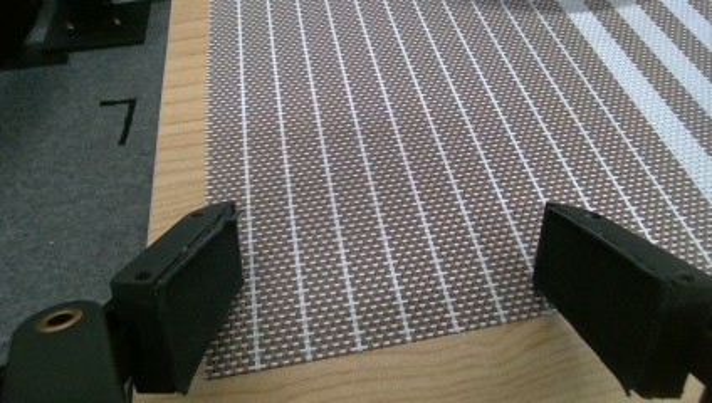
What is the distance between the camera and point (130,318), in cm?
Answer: 6.1
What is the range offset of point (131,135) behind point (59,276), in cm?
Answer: 18.1
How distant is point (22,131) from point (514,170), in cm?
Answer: 122.3
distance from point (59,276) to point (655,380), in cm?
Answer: 95.3
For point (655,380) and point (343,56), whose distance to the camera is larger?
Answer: point (343,56)
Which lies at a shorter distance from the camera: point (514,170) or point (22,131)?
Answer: point (514,170)
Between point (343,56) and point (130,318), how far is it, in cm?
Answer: 11.9
